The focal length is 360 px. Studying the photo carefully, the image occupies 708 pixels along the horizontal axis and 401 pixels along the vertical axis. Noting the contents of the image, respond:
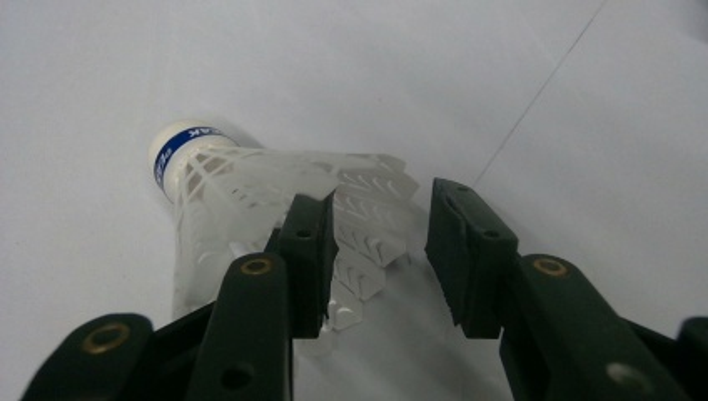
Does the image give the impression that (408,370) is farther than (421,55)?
No

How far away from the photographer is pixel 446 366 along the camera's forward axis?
0.10m

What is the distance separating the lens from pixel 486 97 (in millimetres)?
122

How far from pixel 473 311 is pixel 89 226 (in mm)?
131

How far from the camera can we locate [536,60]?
12.4cm

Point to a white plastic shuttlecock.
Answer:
[226, 191]

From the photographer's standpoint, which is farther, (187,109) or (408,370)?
(187,109)

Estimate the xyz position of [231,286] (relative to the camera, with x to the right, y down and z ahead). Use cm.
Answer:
(-2.1, 1.5, 6.3)

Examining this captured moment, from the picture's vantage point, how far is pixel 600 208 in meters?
0.11

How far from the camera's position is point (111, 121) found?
0.14 m

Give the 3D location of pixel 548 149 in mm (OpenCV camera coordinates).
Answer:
(62, -16, 116)

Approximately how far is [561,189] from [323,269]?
82 millimetres

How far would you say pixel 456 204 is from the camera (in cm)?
8.3

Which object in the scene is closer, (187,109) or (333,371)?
(333,371)

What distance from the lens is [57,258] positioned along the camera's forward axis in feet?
0.41

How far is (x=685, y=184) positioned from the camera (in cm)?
10.8

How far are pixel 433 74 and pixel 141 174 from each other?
0.11 meters

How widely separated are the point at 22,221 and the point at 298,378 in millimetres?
117
